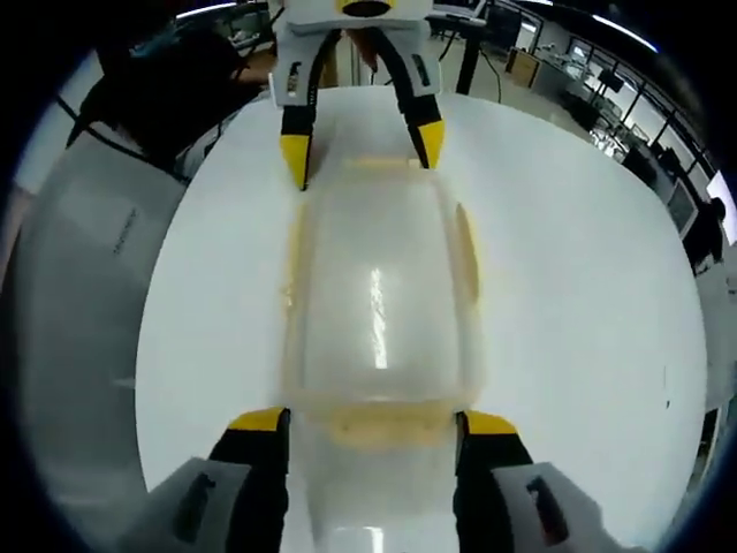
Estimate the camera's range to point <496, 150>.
about 21.1 cm
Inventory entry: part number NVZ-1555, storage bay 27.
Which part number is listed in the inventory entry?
The part number listed is NVZ-1555.
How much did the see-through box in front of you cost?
I can't tell its price from the photo.
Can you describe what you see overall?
I'm looking down at a translucent plastic box with yellowish clips on its sides, resting on a white table. Gripper jaws with yellow tips are visible near me, and another similar gripper reaches in from the far side. Behind the table is an indoor space with desks, equipment and ceiling lights, and someone in dark clothing is at the upper left.
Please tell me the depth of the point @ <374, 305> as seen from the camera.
about 14.4 cm
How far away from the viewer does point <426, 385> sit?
about 12.8 cm
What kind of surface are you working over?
A smooth white tabletop.
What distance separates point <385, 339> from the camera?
about 13.7 cm
